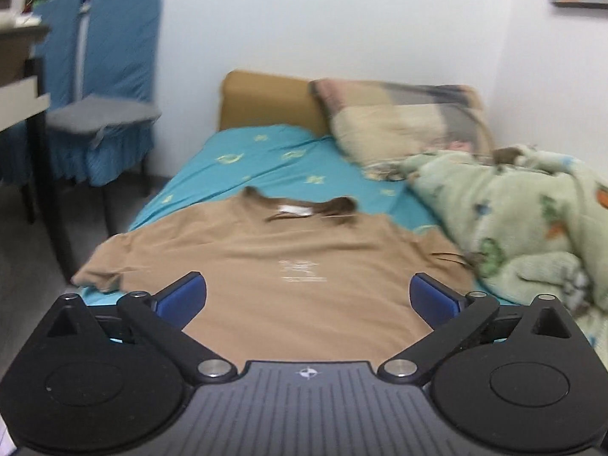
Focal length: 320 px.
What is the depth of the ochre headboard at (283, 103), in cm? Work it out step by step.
True size ≈ 34.9 cm
Edge pixels: (221, 99), (320, 106)
Size in pixels = √((320 - 221)² + (106 - 99)²) = 99 px
Distance = focal length · true size / size in pixels = 320 · 34.9 / 99 = 112.8 cm
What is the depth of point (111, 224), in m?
0.98
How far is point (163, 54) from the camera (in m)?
1.09
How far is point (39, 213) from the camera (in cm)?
98.5
